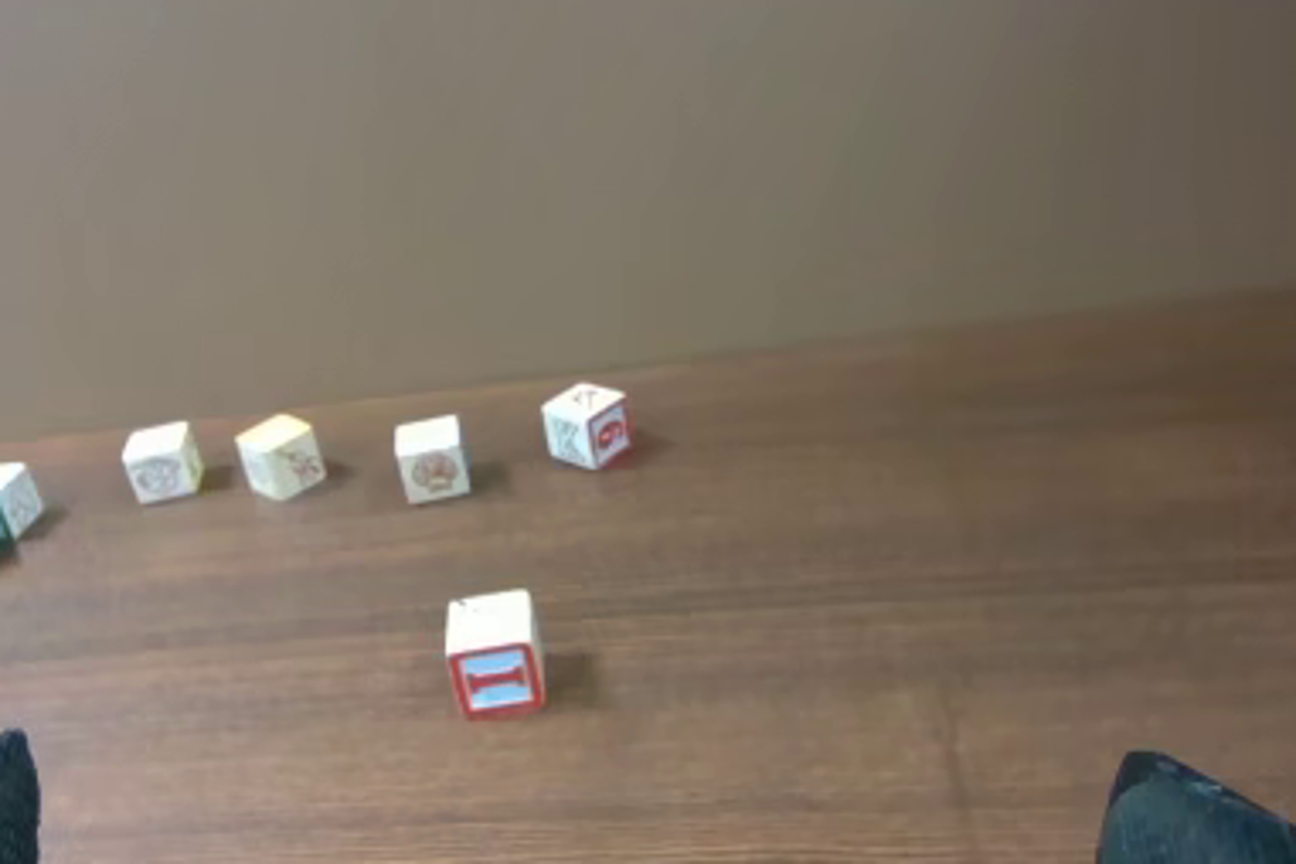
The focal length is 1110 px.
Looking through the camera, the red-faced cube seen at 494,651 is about 37 centimetres away.
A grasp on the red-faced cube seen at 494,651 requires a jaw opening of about 3 centimetres.
